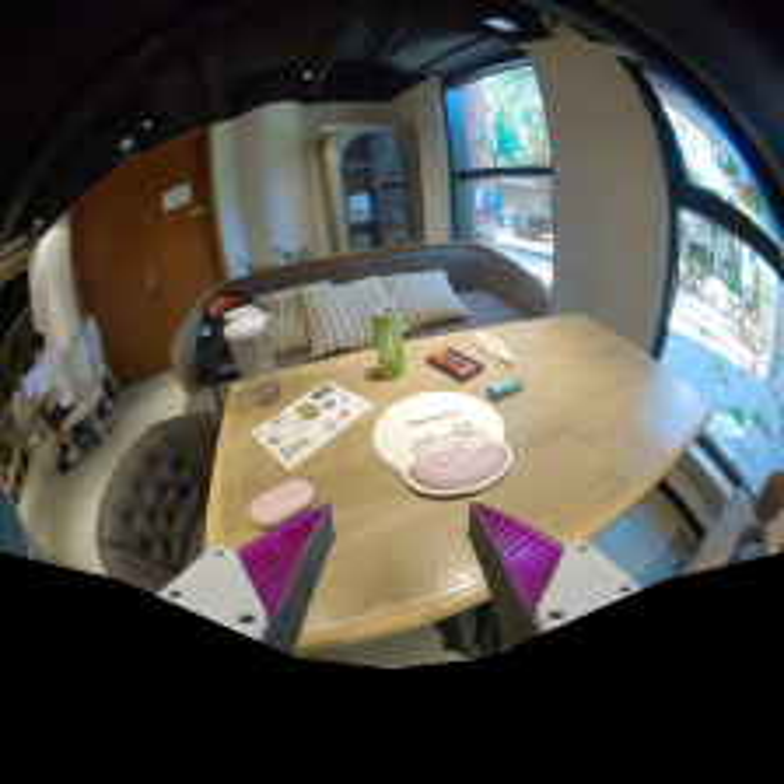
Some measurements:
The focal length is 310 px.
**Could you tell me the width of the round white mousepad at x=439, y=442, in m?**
0.211 meters

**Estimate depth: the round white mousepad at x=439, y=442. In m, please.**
0.500 meters

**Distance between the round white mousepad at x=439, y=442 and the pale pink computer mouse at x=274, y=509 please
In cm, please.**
28.1 centimeters

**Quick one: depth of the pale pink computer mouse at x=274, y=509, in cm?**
39.4 centimeters

